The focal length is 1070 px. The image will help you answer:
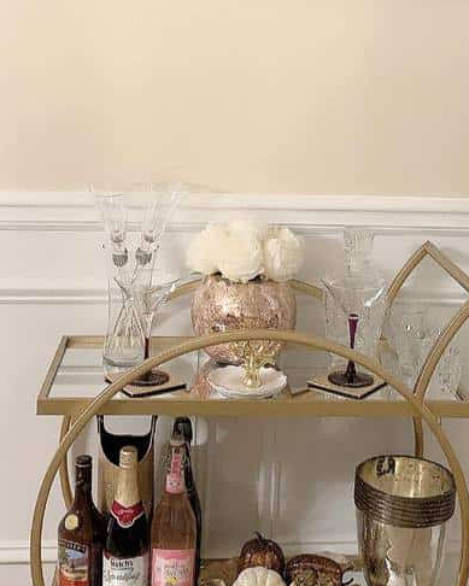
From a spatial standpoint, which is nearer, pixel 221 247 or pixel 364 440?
pixel 221 247

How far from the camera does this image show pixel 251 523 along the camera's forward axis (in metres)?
2.37

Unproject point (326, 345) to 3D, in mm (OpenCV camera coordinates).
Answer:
(153, 86, 1788)

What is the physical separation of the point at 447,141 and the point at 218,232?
1.86 ft

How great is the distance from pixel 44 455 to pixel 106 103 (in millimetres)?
761

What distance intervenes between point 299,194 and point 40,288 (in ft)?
1.89

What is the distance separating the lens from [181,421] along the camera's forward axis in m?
2.15

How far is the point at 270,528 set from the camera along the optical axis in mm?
2380

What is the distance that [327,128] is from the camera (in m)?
2.21

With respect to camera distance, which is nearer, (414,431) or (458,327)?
(458,327)

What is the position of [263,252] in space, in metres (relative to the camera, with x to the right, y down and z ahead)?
(0.05, -0.08, 2.02)

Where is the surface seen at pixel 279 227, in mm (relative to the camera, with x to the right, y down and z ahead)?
(91, -135, 2185)

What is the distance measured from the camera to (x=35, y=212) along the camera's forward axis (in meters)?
2.22

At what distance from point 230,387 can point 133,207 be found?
19.6 inches

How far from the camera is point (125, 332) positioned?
2.00m

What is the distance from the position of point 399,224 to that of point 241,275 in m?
0.45

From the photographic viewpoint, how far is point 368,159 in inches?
87.9

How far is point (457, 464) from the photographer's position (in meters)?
1.85

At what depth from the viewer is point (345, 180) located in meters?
2.24

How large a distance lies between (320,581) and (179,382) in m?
0.49
